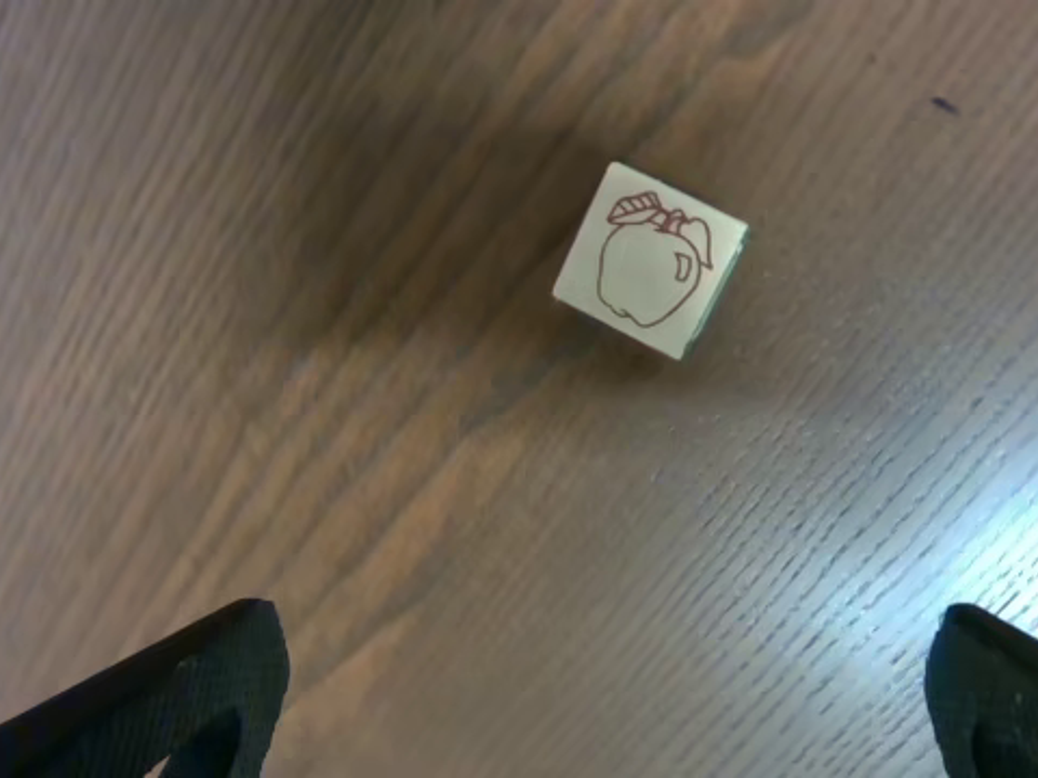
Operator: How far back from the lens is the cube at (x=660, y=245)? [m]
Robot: 0.139m
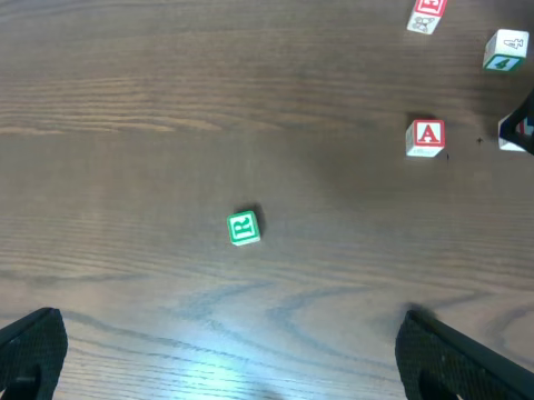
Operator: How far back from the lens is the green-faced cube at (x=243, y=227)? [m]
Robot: 0.387m
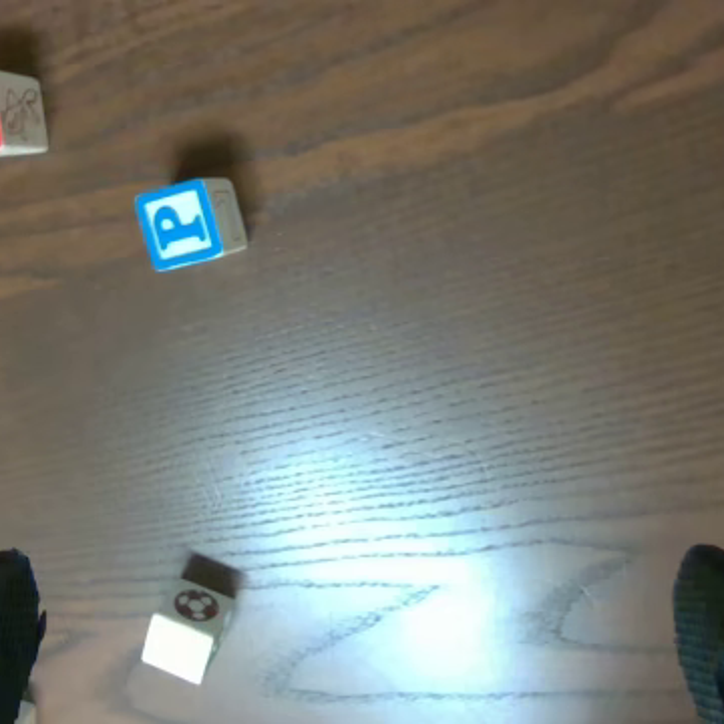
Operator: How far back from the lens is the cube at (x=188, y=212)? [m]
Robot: 0.245m
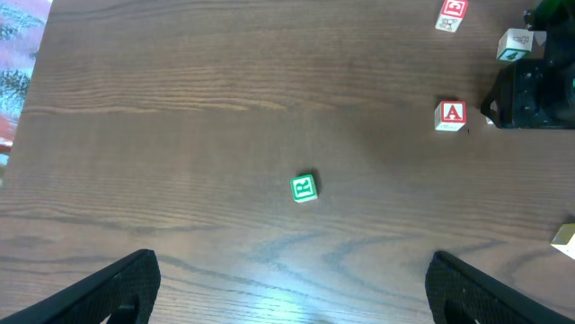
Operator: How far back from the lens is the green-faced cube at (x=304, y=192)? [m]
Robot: 0.386m
